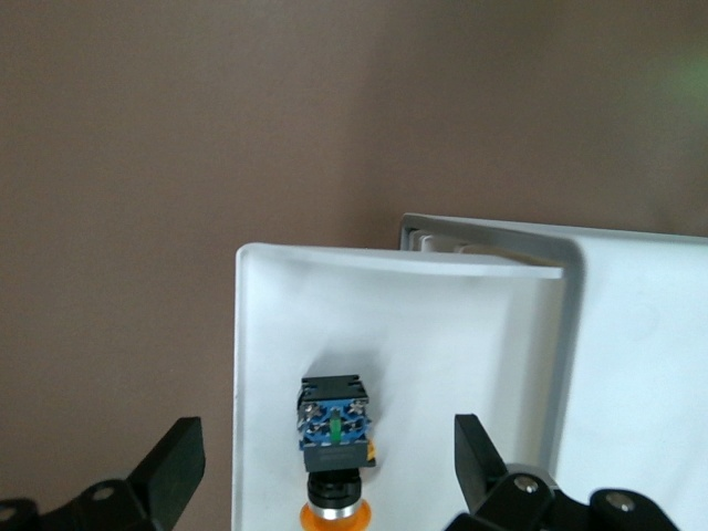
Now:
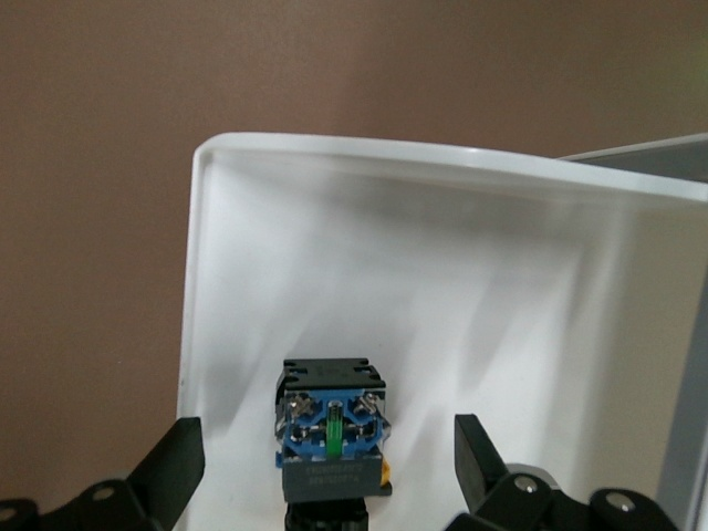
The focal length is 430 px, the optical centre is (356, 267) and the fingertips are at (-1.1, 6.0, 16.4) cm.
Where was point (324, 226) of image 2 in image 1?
[327, 290]
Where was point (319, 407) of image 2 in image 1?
[325, 411]
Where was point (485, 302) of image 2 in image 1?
[441, 331]
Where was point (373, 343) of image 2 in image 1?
[362, 364]
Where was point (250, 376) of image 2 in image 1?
[280, 390]
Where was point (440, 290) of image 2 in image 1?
[408, 326]
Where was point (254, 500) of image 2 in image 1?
[287, 471]
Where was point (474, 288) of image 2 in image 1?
[432, 324]
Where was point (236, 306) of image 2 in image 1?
[270, 345]
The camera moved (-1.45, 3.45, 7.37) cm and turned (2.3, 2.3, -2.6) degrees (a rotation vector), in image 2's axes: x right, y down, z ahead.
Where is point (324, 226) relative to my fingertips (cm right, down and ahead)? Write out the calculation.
In image 1: (327, 290)
Lens distortion: small
Without the rotation = (327, 290) rotated by (-2.3, -2.3, 2.6) degrees = (308, 306)
Shift in y = 306 - 226 = 80 px
Pixels from centre = 306 - 267 = 39 px
Depth = (focal length * move down - pixels from centre * move ahead) / shift = (430 * 3.45 - 39 * 7.37) / 80 = (1483.5 - 287.43) / 80 = 1196.07 / 80 = 15.0 cm
Right of the camera = (x - centre x) * depth / focal length = (324 - 356) * 15.0 / 430 = -1.1 cm
Down from the camera = (y - centre y) * depth / focal length = (226 - 267) * 15.0 / 430 = -1.4 cm
From the fingertips = (right, down, depth) - fingertips = (-1.1, -1.4, 15.0) - (-1.1, 6.0, 16.4) = (0.0, -7.4, -1.4) cm
Would the fingertips close on that exact spot? no
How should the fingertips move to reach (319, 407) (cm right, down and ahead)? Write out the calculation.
In image 1: (325, 411)
Lens distortion: small
Without the rotation = (325, 411) rotated by (-2.3, -2.3, 2.6) degrees = (300, 429)
Shift in y = 429 - 407 = 22 px
Pixels from centre = 429 - 267 = 162 px
Depth = (focal length * move down - pixels from centre * move ahead) / shift = (430 * 3.45 - 162 * 7.37) / 22 = (1483.5 - 1193.94) / 22 = 289.56 / 22 = 13.2 cm
Right of the camera = (x - centre x) * depth / focal length = (319 - 356) * 13.2 / 430 = -1.1 cm
Down from the camera = (y - centre y) * depth / focal length = (407 - 267) * 13.2 / 430 = 4.3 cm
From the fingertips = (right, down, depth) - fingertips = (-1.1, 4.3, 13.2) - (-1.1, 6.0, 16.4) = (0.0, -1.7, -3.2) cm
Would the fingertips close on that exact spot? no
